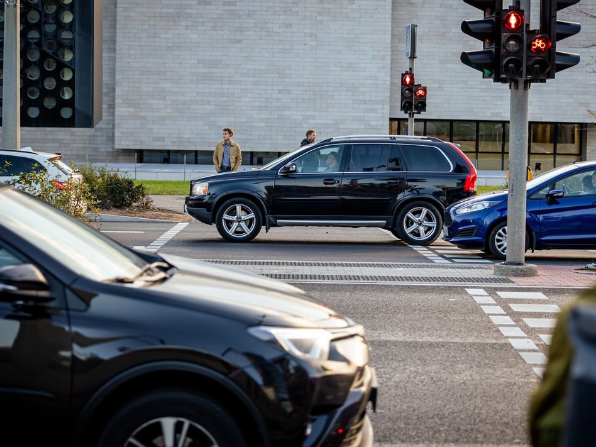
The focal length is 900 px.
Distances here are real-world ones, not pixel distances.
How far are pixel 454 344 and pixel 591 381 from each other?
5804mm

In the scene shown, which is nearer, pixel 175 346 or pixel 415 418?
pixel 175 346

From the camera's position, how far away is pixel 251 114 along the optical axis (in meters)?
45.0

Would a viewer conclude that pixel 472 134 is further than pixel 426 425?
Yes

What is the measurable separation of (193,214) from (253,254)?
2337 mm

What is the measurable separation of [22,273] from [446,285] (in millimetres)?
7821

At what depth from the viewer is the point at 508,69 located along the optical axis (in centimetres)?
1121

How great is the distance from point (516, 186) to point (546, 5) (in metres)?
2.27

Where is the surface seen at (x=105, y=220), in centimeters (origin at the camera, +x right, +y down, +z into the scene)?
(-419, -5, 1973)

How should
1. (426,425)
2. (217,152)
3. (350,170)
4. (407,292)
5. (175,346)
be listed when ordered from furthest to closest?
1. (217,152)
2. (350,170)
3. (407,292)
4. (426,425)
5. (175,346)

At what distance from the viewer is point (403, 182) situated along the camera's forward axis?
51.3ft

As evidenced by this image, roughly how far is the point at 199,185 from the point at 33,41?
20.8 meters

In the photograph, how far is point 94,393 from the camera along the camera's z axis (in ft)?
11.3

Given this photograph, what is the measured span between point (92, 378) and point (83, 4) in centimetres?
3271

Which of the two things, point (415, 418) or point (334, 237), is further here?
point (334, 237)

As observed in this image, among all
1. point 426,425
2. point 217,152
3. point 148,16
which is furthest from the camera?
point 148,16

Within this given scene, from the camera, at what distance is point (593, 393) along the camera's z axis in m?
1.71

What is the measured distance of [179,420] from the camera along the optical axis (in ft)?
11.3

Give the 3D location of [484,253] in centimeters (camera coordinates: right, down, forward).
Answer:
(306, 49, 1478)

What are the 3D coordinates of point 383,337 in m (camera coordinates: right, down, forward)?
(0.72, 0.96, 7.60)

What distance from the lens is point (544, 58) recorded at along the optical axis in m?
11.2

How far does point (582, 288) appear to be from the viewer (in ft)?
34.1

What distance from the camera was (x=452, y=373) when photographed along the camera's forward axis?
21.1ft
